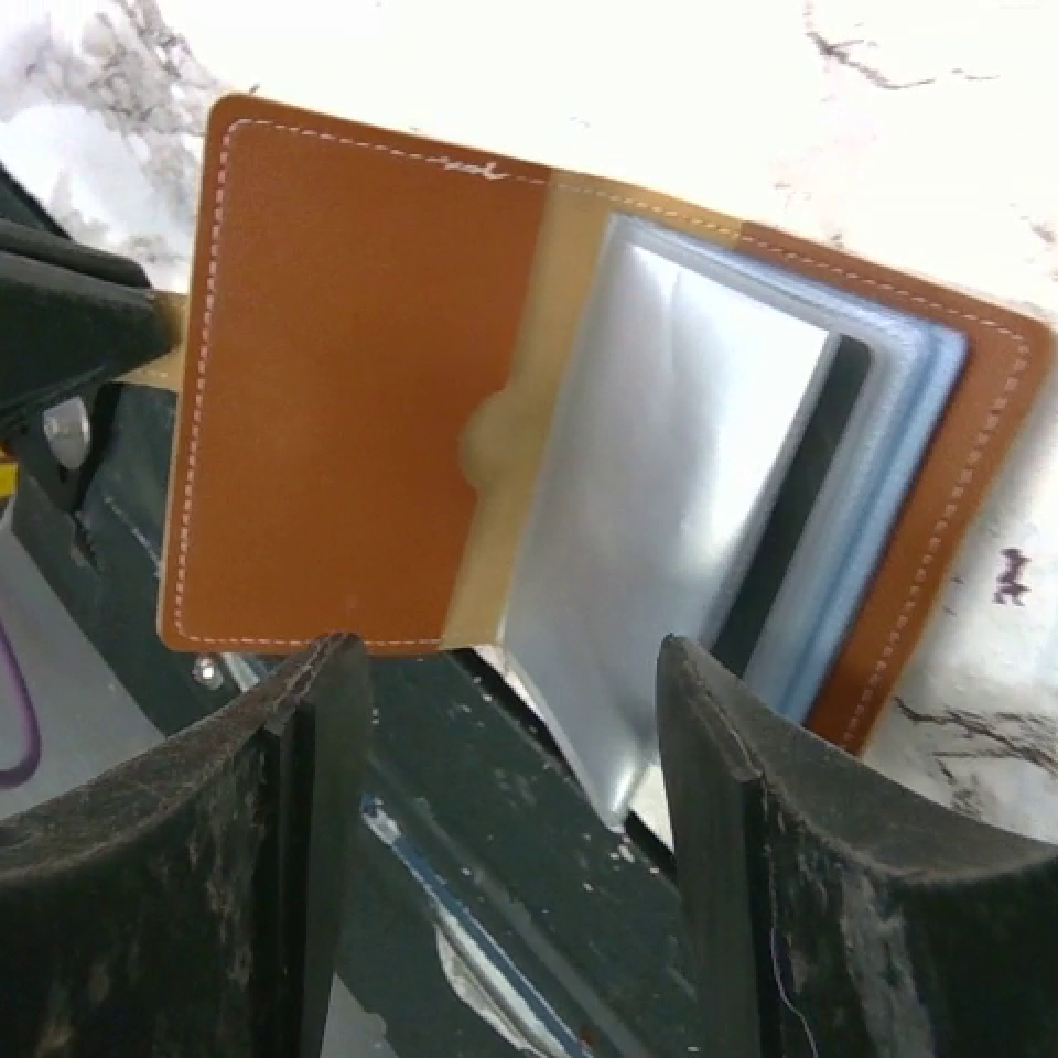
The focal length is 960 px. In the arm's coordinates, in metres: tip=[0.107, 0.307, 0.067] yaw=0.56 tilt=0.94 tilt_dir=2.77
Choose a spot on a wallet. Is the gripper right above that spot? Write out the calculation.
Wallet: pixel (580, 419)
Where the gripper would land: (638, 610)
Offset right in the image ≈ -0.016 m
Offset up in the image ≈ 0.034 m
Image right, in the arm's axes = (cos(yaw), sin(yaw)) = (cos(0.56), sin(0.56)) = (0.847, 0.531)
Image up, in the arm's axes = (-sin(yaw), cos(yaw)) = (-0.531, 0.847)
Move = offset right * image right + offset up * image up = -0.016 * (0.847, 0.531) + 0.034 * (-0.531, 0.847) = (-0.032, 0.020) m
Target = tip + move = (0.107, 0.307) + (-0.032, 0.020) = (0.075, 0.327) m
Length of the move = sqrt((-0.032)^2 + 0.020^2) = 0.038 m
Lined up (within 0.02 m)? 0.038 >= 0.02, so no
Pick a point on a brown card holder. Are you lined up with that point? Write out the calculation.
Brown card holder: pixel (397, 247)
Where the gripper would land: (638, 610)
Offset right in the image ≈ -0.033 m
Offset up in the image ≈ 0.066 m
Image right, in the arm's axes = (cos(yaw), sin(yaw)) = (cos(0.56), sin(0.56)) = (0.847, 0.531)
Image up, in the arm's axes = (-sin(yaw), cos(yaw)) = (-0.531, 0.847)
Move = offset right * image right + offset up * image up = -0.033 * (0.847, 0.531) + 0.066 * (-0.531, 0.847) = (-0.063, 0.038) m
Target = tip + move = (0.107, 0.307) + (-0.063, 0.038) = (0.044, 0.345) m
Length of the move = sqrt((-0.063)^2 + 0.038^2) = 0.074 m
Lined up (within 0.02 m)? 0.074 >= 0.02, so no
